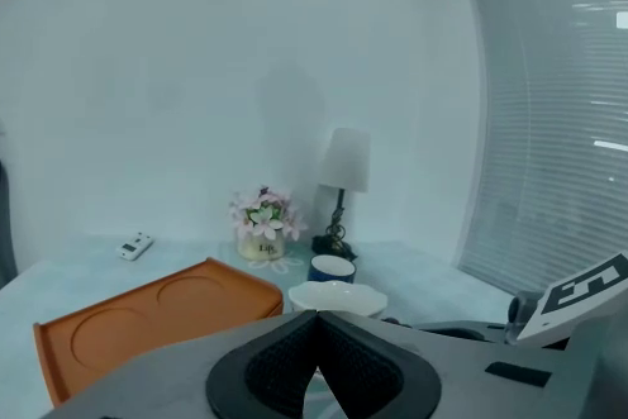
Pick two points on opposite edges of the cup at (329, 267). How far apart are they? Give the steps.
Real span ≈ 7.4 cm
Opposite edges: (309, 267), (355, 269)
Apparent span = √((355 − 309)² + (269 − 267)²) = 46 px
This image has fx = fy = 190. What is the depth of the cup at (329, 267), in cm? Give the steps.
Distance = focal length × real span ÷ apparent span = 190 × 7.4 ÷ 46 = 30.6 cm
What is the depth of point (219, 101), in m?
0.437
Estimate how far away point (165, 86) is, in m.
0.366
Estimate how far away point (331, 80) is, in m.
0.540
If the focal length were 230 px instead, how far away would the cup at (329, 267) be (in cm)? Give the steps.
Distance = focal length × real span ÷ apparent span = 230 × 7.4 ÷ 46 = 37.0 cm
